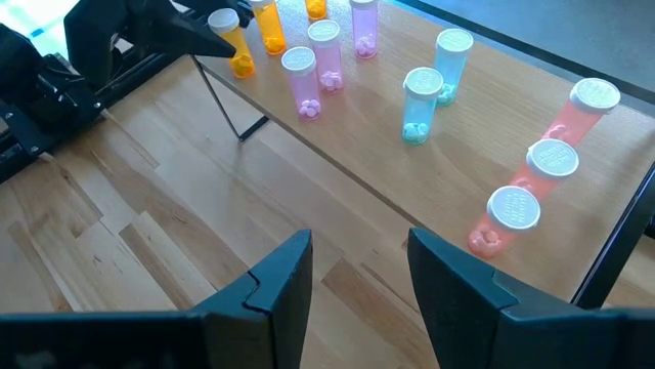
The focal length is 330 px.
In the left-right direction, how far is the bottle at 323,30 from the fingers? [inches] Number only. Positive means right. -0.8
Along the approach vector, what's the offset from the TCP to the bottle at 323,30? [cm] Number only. 20.1
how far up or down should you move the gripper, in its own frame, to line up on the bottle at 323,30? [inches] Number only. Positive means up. 3.1
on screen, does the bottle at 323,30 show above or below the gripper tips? above
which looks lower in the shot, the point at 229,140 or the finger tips the finger tips
